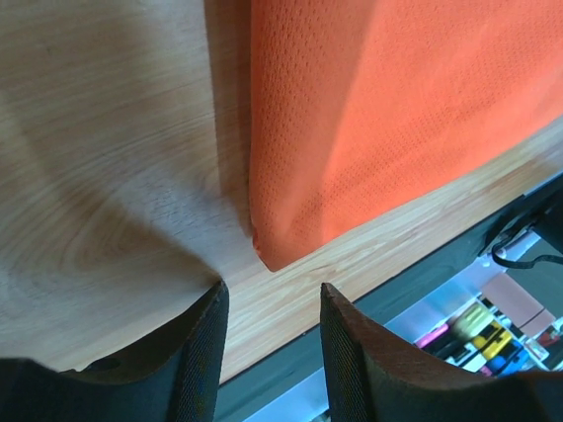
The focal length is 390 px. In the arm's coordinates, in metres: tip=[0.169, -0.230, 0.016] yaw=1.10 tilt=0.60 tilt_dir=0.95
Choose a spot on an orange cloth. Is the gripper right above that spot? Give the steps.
Orange cloth: at (383, 99)
Going straight down, the gripper lands at: (255, 270)
Error right in the picture ≈ 0.036 m
Error up in the picture ≈ 0.072 m
Picture right, in the arm's axes = (cos(yaw), sin(yaw)) = (cos(1.10), sin(1.10)) = (0.454, 0.891)
Picture up, in the arm's axes = (-sin(yaw), cos(yaw)) = (-0.891, 0.454)
Move = error right × picture right + error up × picture up = 0.036 × (0.454, 0.891) + 0.072 × (-0.891, 0.454) = (-0.048, 0.065) m
Target = tip + move = (0.169, -0.230) + (-0.048, 0.065) = (0.121, -0.165) m
Length of the move = √((-0.048)² + 0.065²) = 0.081 m
Lined up (within 0.02 m)? 0.081 ≥ 0.02, so no
